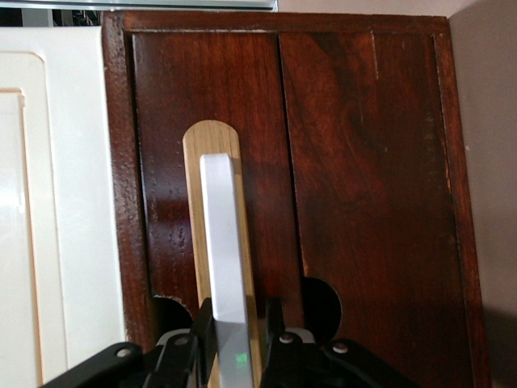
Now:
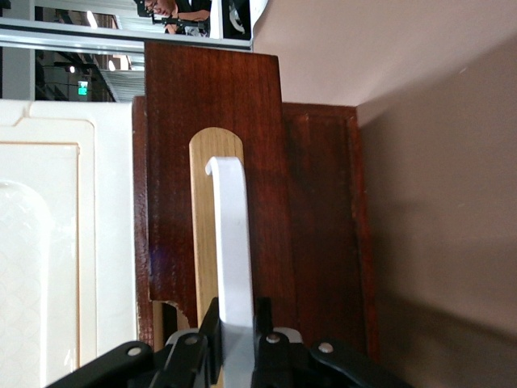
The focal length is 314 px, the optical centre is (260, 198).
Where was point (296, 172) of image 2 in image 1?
[360, 122]
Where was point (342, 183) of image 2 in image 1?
[429, 136]
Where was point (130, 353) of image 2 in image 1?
on the gripper
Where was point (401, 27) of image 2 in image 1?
out of view
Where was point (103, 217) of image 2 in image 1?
[68, 203]
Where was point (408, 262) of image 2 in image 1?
out of view
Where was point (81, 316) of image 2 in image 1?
[43, 353]
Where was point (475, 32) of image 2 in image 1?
out of view
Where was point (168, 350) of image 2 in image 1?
on the gripper
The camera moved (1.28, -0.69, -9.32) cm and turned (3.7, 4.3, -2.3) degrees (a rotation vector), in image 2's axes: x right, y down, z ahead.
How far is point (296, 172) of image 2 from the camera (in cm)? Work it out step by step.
In image 1: (360, 122)
Lens distortion: small
Without the rotation = (360, 122) rotated by (-3.7, -4.3, 2.3) degrees = (336, 148)
Parallax in x = 336 − 296 = 40 px
Pixels from centre = 336 − 260 = 76 px
Depth = (focal length × move right − pixels from centre × move ahead) ÷ parallax = (314 × 1.28 − 76 × (-9.32)) ÷ 40 = (401.92 − (-708.32)) ÷ 40 = 1110.24 ÷ 40 = 27.8 cm
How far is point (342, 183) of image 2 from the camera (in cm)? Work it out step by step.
In image 1: (429, 136)
Lens distortion: small
Without the rotation = (429, 136) rotated by (-3.7, -4.3, 2.3) degrees = (400, 165)
Parallax in x = 400 − 342 = 58 px
Pixels from centre = 400 − 260 = 140 px
Depth = (focal length × move right − pixels from centre × move ahead) ÷ parallax = (314 × 1.28 − 140 × (-9.32)) ÷ 58 = (401.92 − (-1304.8)) ÷ 58 = 1706.72 ÷ 58 = 29.4 cm
